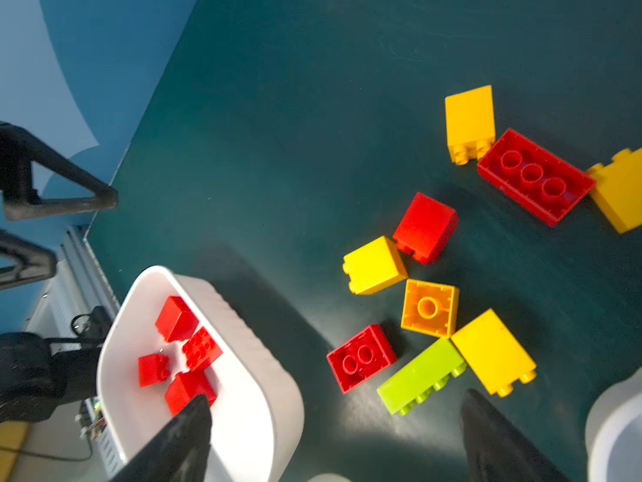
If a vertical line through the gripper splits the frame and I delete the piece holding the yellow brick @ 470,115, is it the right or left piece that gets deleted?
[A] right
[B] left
A
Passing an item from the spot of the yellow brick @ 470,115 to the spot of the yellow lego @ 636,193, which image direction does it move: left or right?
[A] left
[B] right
B
